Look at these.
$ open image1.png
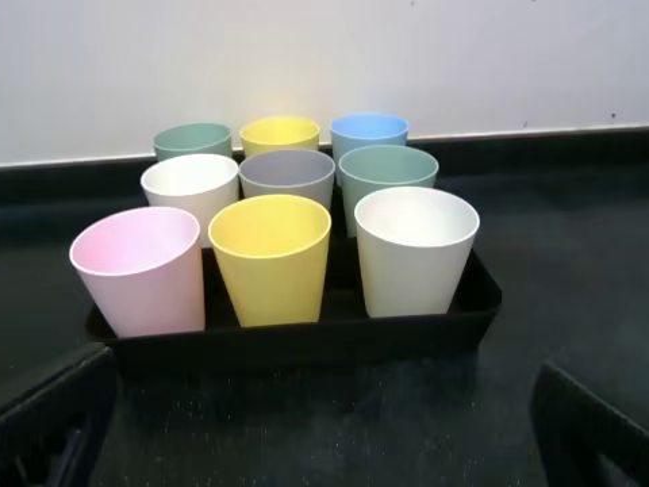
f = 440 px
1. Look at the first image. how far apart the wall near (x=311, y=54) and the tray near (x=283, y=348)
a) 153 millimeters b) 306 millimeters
b
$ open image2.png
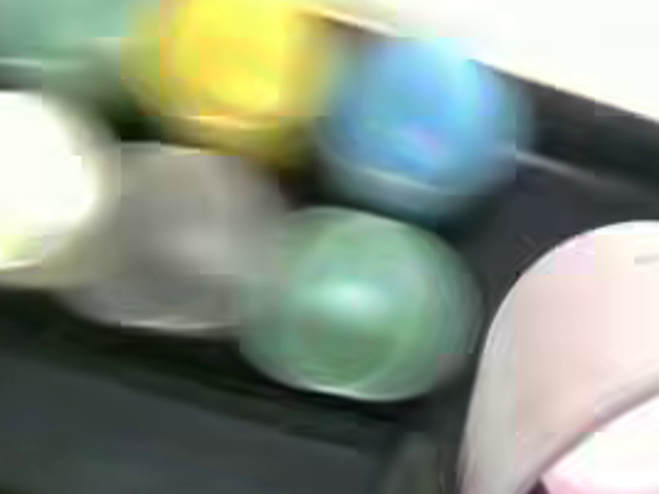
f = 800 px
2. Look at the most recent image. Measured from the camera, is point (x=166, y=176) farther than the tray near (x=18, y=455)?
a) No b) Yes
a
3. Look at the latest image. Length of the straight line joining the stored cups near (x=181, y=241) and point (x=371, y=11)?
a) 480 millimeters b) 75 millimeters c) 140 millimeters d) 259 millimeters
c
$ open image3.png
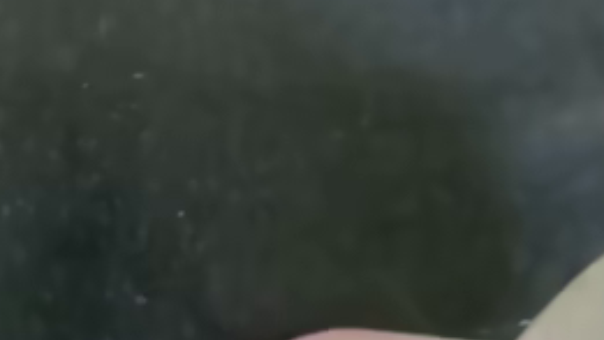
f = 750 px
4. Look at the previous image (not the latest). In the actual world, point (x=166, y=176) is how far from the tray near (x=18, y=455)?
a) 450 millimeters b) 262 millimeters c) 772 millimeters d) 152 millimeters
d
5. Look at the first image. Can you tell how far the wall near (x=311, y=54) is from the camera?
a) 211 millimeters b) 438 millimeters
b
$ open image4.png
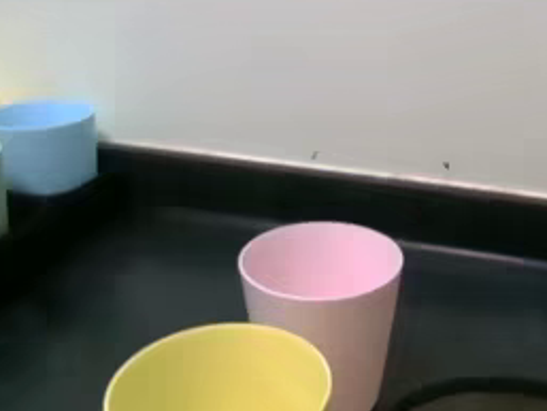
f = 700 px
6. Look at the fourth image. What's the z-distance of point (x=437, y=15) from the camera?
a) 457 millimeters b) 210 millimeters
a
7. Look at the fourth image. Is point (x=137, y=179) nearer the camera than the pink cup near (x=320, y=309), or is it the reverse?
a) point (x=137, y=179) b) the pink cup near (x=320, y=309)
b
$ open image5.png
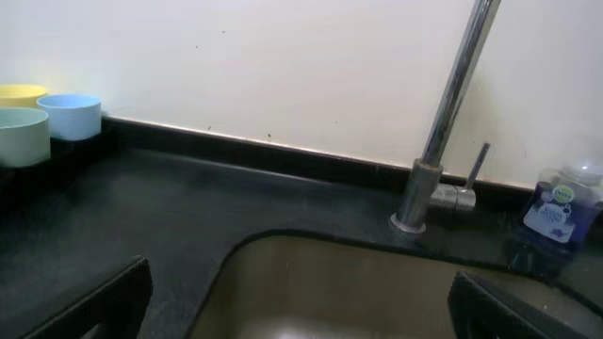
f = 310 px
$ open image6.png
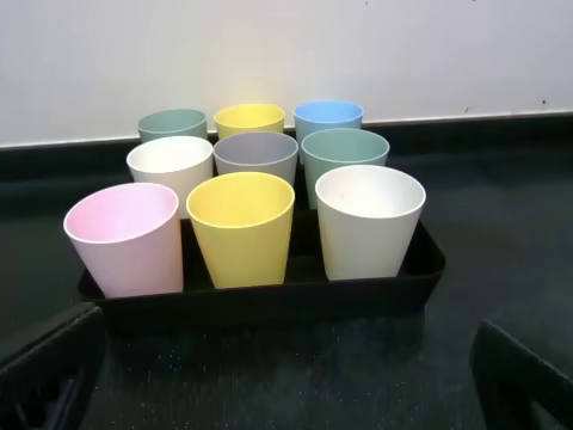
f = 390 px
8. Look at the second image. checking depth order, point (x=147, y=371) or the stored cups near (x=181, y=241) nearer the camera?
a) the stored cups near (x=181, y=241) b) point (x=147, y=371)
a
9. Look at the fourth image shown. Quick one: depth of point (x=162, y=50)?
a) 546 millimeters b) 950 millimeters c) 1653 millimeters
a
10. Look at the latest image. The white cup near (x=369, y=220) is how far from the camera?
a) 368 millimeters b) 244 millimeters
b
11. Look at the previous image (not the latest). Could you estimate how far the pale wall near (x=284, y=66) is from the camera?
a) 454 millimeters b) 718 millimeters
a
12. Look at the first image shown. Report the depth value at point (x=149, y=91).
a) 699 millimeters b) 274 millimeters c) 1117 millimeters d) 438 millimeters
d
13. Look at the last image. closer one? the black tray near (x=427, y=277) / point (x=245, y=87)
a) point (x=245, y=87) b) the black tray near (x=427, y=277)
b
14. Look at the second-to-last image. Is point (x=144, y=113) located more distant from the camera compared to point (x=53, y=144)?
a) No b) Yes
b
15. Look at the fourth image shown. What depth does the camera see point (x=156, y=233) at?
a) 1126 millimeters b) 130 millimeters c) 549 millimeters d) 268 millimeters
c
